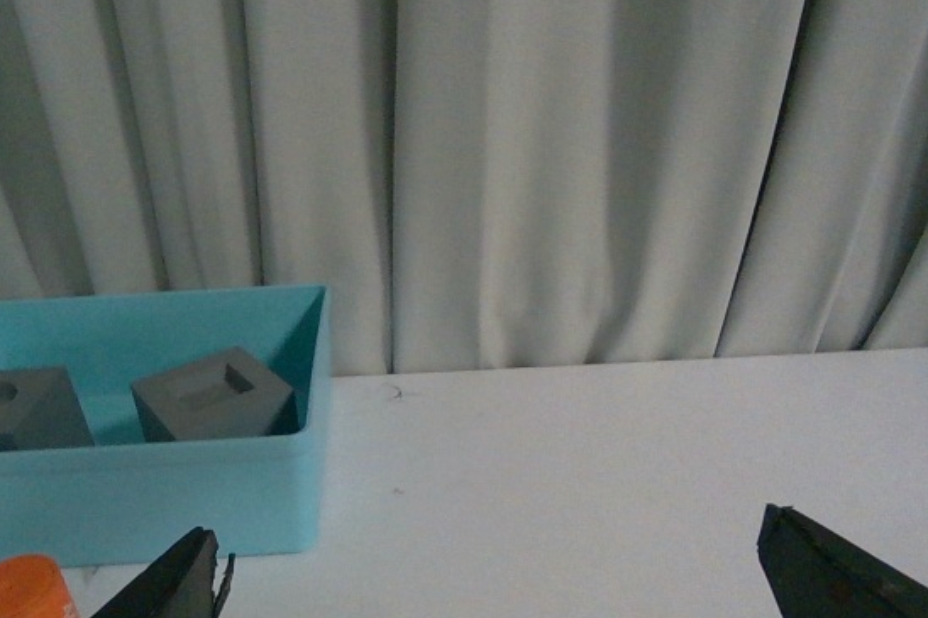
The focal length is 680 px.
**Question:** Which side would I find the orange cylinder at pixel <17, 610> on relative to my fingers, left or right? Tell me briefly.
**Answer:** Left, judging by the image.

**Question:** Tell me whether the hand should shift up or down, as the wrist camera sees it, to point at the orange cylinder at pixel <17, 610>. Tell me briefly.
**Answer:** Needs to go down.

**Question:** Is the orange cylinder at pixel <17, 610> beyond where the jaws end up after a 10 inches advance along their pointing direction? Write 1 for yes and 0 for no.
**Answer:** 0

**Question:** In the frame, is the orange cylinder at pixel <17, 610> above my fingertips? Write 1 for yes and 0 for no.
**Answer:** 0.

